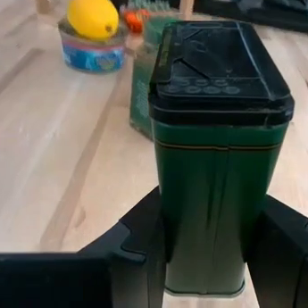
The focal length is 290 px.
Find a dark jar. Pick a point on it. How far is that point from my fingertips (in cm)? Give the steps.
Where the fingertips would meet: at (197, 200), depth: about 11.0 cm
Dark jar: at (215, 139), depth: about 6.4 cm
Forward = object depth - fingertip depth = 6.4 - 11.0 = -4.6 cm
Right of the fingertips: about 0.0 cm
Down from the fingertips: about -2.1 cm
Distance = sqrt(forward^2 + right^2 + down^2) = sqrt((-4.6)^2 + 0.0^2 + (-2.1)^2) = 5.1 cm
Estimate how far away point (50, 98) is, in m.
0.310
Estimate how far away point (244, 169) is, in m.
0.068
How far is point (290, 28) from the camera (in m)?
0.623
